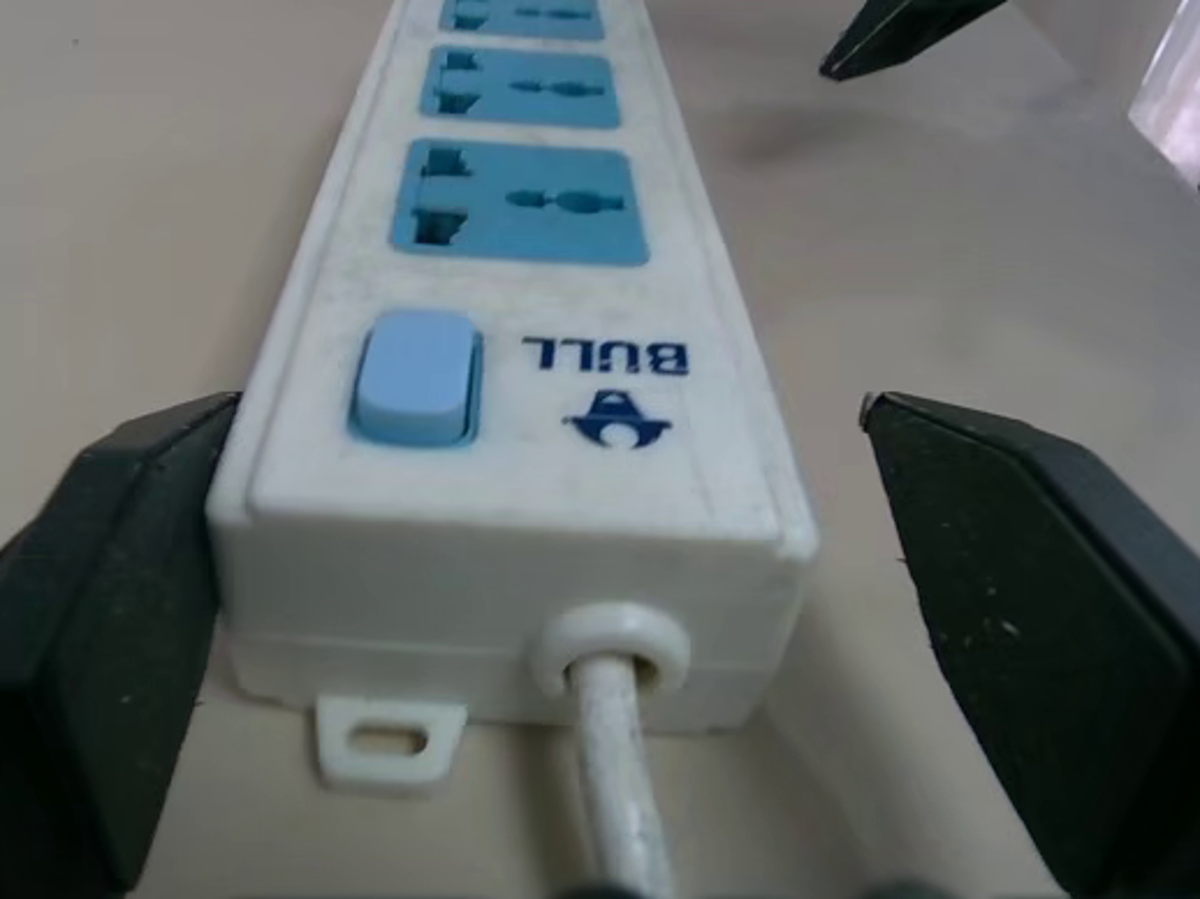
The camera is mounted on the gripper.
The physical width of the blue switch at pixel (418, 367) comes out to twelve millimetres.
